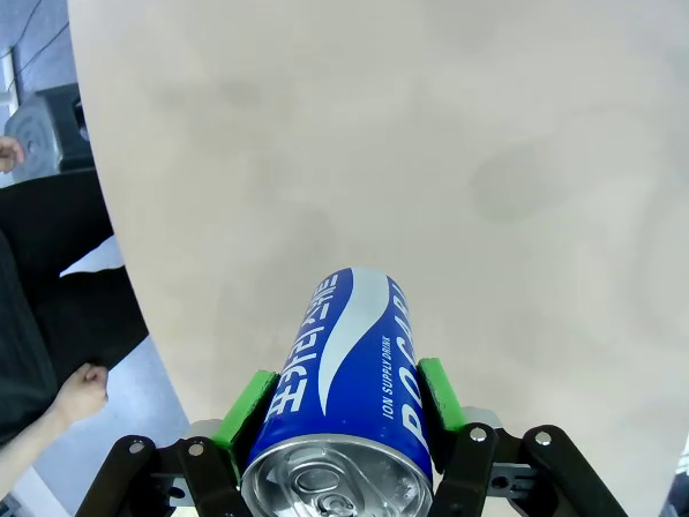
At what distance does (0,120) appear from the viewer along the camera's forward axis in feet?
4.427

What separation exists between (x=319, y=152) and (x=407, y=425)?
0.262 metres

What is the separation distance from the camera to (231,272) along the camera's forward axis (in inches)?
14.91

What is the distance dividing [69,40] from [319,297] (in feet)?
5.514

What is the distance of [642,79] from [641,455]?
0.405 m

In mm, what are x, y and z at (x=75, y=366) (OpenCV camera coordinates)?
(-436, 172, 565)

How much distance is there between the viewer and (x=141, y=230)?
383 millimetres

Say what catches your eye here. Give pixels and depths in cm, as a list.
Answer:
- can (345,402): 10.6 cm

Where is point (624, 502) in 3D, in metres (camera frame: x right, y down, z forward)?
(0.365, 0.315, 0.389)

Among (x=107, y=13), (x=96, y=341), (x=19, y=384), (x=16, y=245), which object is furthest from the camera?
(x=96, y=341)

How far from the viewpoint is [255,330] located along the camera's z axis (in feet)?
1.291

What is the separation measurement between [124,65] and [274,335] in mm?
302

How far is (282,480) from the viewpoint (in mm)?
100

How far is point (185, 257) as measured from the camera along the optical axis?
383 mm

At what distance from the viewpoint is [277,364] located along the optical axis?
402 mm

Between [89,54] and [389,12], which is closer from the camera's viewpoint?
[389,12]

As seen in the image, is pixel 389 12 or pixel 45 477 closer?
pixel 389 12

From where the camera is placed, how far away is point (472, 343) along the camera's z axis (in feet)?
1.172
